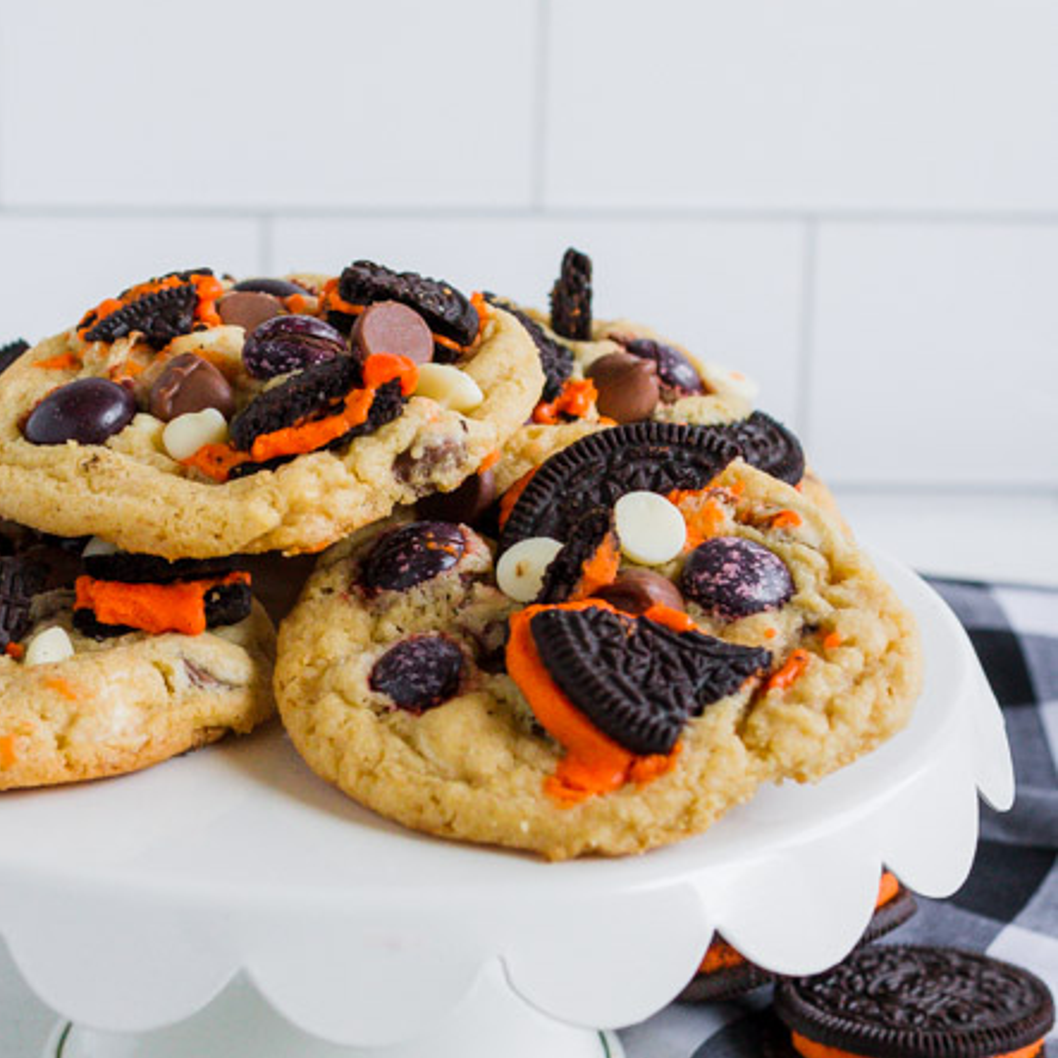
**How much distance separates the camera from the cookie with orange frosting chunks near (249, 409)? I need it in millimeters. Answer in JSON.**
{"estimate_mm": 458}

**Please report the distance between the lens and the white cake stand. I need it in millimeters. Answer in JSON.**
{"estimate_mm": 399}

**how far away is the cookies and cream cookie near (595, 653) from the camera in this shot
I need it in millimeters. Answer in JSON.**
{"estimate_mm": 418}

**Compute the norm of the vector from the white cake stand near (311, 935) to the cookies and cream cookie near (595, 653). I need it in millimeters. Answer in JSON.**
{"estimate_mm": 57}

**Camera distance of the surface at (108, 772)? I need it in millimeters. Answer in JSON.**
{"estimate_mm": 432}

